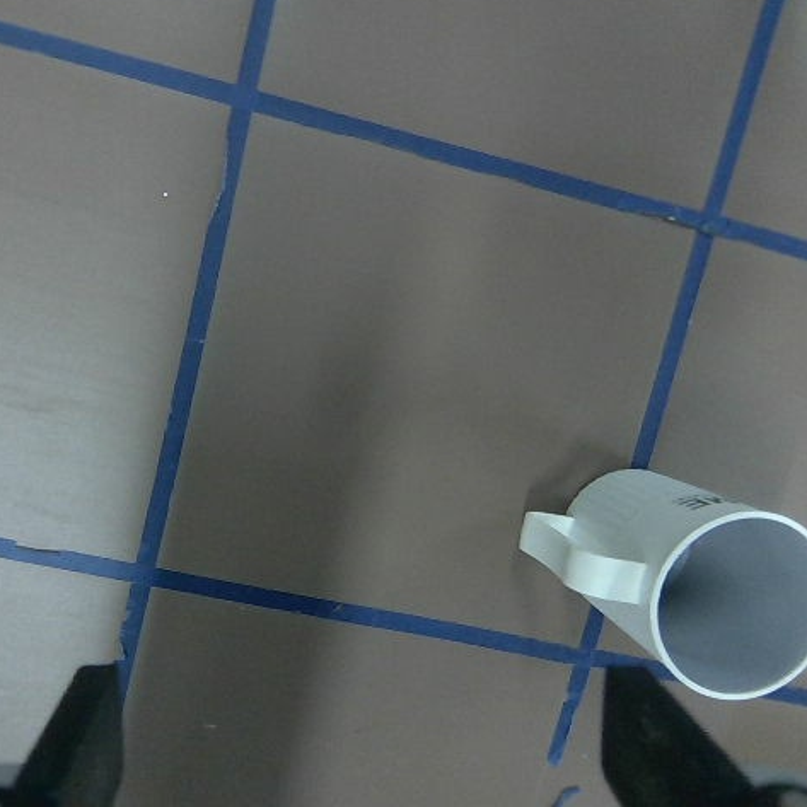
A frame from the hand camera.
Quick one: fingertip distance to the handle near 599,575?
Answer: 0.207 m
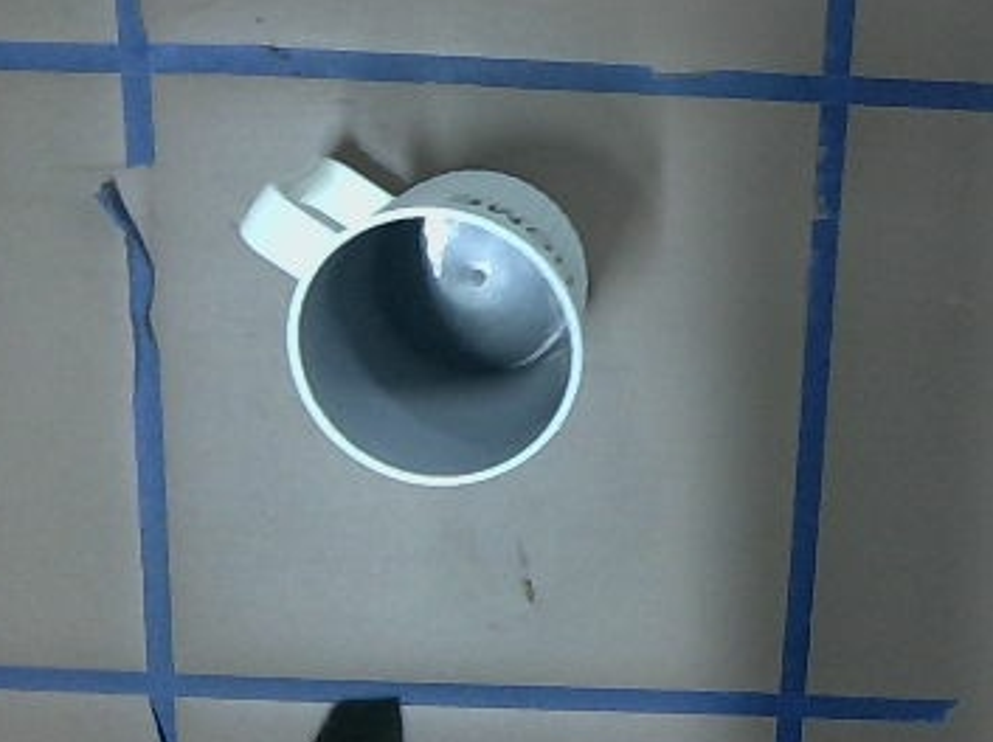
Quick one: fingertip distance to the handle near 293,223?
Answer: 0.258 m
